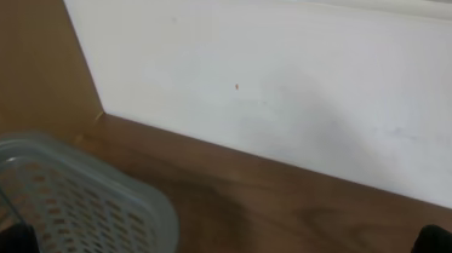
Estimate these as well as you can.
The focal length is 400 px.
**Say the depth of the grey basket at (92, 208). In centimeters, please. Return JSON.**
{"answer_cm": 50}

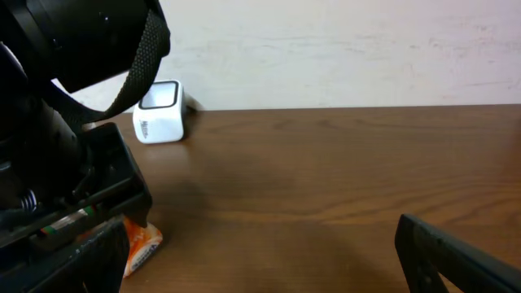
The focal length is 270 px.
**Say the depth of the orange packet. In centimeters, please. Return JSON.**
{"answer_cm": 25}

